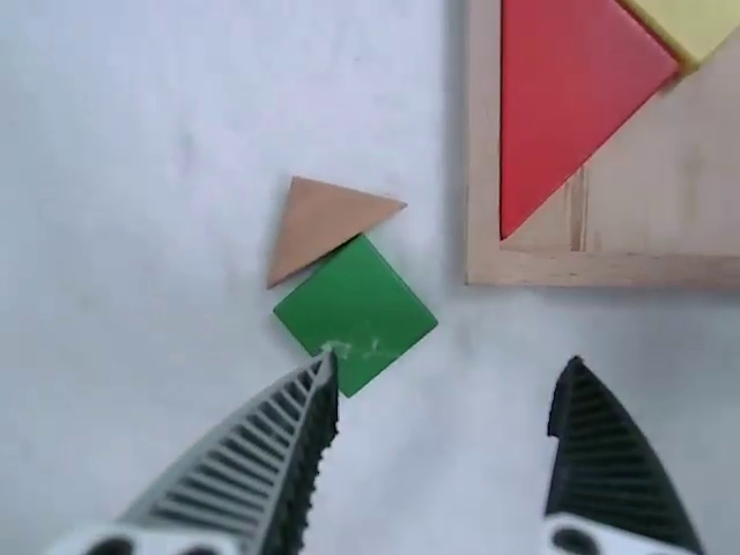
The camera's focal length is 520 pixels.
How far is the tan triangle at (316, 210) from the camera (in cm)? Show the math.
Actual span ≈ 2.3 cm
Edge pixels: (296, 177), (337, 246)
Span in the image = √((337 - 296)² + (246 - 177)²) = 80 px
Distance = focal length · actual span / span in the image = 520 · 2.3 / 80 = 14.9 cm
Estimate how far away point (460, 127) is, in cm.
15.2
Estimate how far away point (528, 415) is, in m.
0.15
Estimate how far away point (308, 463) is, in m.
0.10
